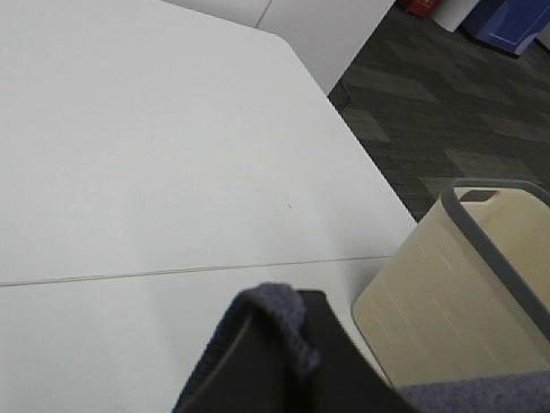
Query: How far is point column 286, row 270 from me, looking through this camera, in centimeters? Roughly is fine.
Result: Roughly 69 cm from the viewpoint.
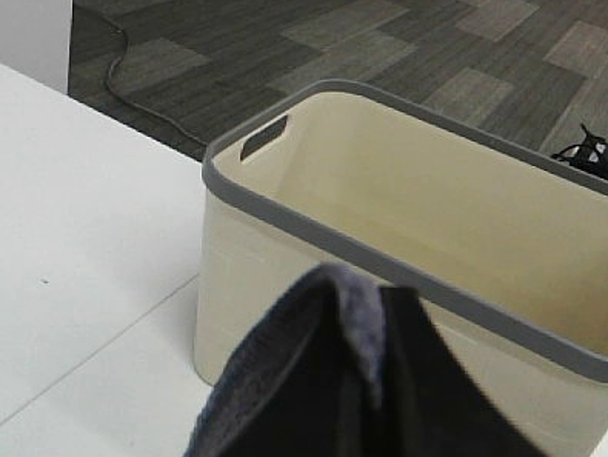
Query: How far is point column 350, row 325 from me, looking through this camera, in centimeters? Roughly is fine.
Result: Roughly 10 cm from the viewpoint.
